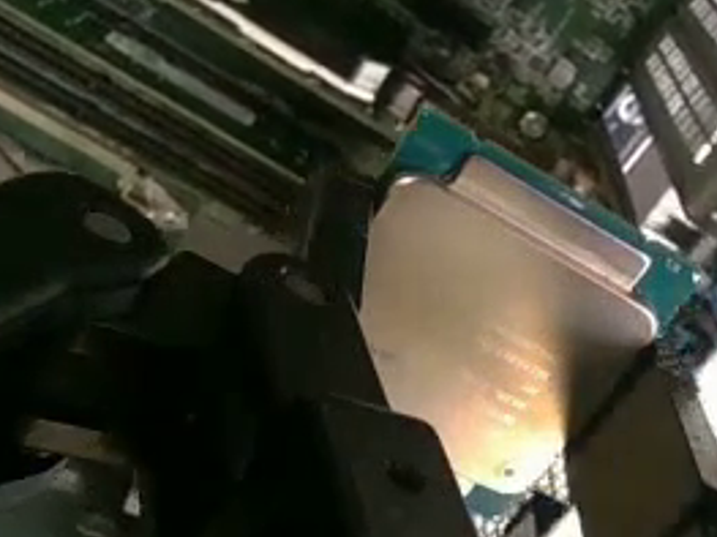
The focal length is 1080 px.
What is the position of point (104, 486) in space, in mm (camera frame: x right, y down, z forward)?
(-99, 86, 429)

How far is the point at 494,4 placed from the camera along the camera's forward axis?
0.33 m

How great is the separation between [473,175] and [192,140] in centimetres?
23.0

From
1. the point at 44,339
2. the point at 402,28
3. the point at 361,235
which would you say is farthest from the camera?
the point at 402,28

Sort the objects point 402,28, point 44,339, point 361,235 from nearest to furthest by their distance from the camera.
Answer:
point 44,339 < point 361,235 < point 402,28

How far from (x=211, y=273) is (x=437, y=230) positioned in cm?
3.4

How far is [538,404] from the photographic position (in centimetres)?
14.7

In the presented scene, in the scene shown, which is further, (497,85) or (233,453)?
(497,85)

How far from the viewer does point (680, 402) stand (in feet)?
0.45

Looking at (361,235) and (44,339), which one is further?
(361,235)

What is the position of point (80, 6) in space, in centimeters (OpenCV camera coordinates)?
(-8.3, -7.9, 34.1)

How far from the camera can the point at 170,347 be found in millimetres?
111

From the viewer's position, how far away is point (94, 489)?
0.43 metres

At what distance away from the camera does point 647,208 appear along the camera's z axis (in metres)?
0.27

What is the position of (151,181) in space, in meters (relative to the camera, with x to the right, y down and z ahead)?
(-0.067, -0.028, 0.365)

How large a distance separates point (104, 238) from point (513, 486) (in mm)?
72

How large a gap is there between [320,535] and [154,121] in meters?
0.29

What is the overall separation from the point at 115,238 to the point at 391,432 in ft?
0.12

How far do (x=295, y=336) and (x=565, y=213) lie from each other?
1.84 inches

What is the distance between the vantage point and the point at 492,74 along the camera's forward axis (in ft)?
1.11

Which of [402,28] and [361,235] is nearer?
[361,235]

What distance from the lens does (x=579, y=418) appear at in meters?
0.15

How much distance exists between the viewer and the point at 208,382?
0.11 meters
